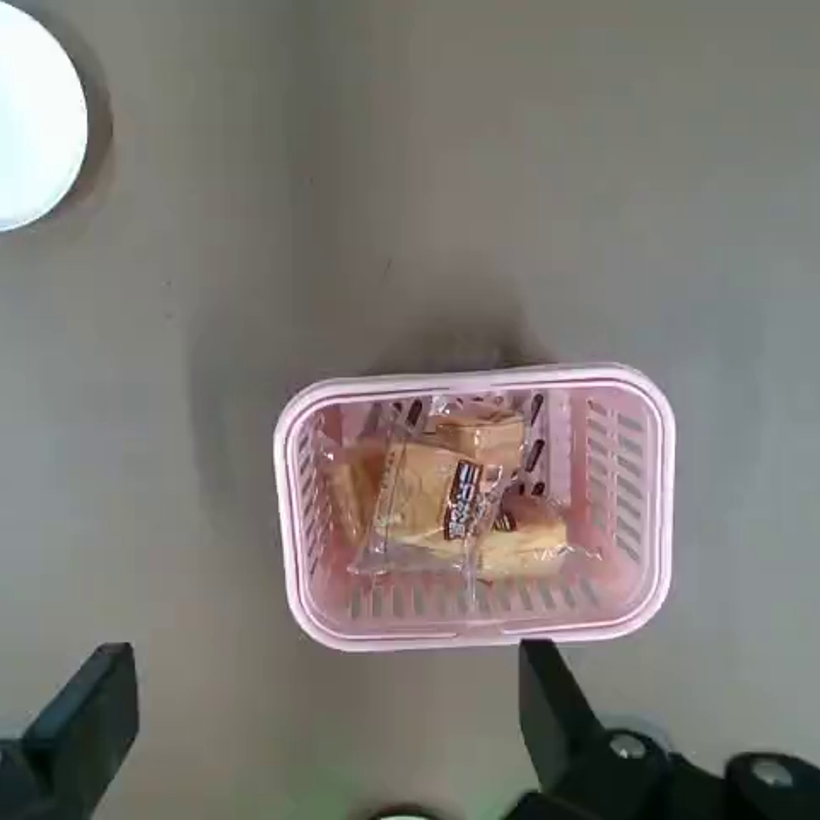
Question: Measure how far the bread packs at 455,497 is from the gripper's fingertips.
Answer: 32.6 cm

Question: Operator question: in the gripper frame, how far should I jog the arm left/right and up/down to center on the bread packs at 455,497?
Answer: right: 6.9 cm, down: 4.3 cm

